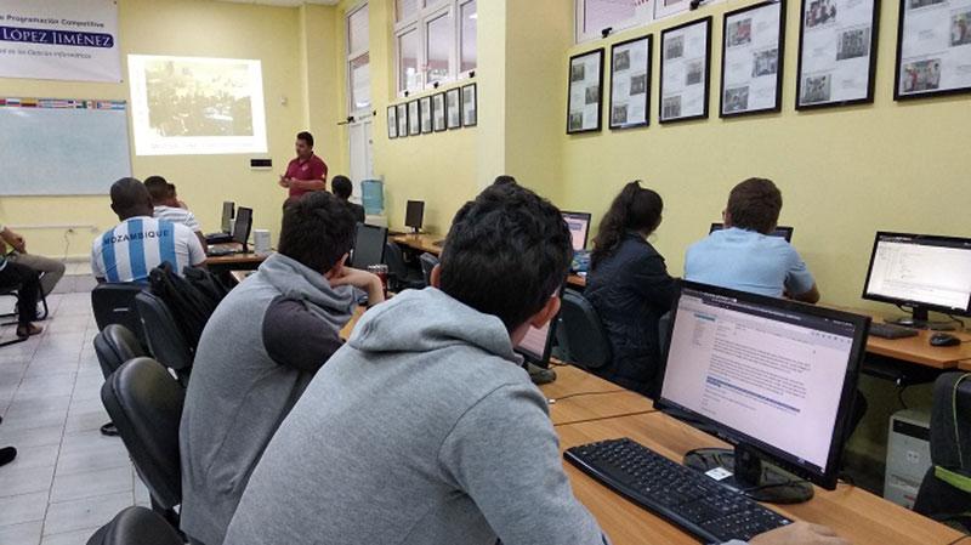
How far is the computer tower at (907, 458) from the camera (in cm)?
246.7
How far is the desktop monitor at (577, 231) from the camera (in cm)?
456.6
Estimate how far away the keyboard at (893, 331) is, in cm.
252.0
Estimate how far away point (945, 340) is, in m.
2.40
